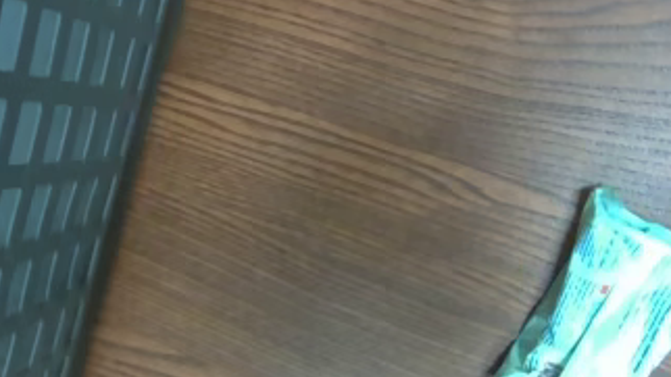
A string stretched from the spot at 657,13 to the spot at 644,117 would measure 5.2 centimeters.
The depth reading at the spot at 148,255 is 41.7 centimeters.
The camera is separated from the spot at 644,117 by 35.1 centimeters.
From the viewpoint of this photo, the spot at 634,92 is 35.2 centimeters away.
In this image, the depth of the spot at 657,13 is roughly 34.9 centimeters.
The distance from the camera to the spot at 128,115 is 37.8 centimeters.
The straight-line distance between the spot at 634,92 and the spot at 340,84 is 15.4 centimeters.
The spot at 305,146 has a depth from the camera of 39.2 centimeters.
